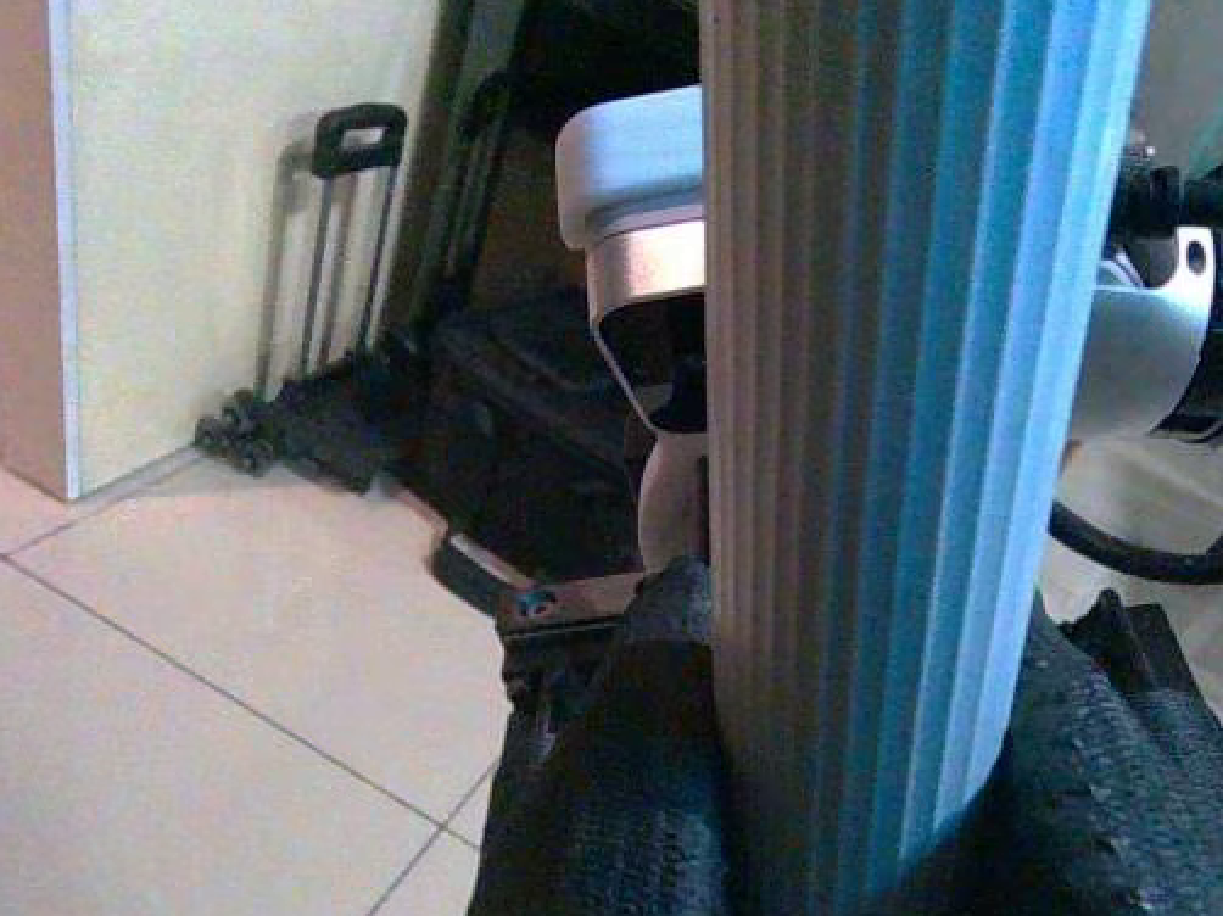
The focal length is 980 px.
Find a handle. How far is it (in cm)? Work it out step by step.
Location: (339, 157)
Edge pixels: (352, 105), (364, 170)
Size in the image = √((364 - 352)² + (170 - 105)²) = 66 px
True size ≈ 6.8 cm
Distance = focal length × true size / size in the image = 980 × 6.8 / 66 = 101.0 cm
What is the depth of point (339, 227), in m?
1.152
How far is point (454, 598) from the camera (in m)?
1.099
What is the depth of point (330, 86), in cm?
104.4
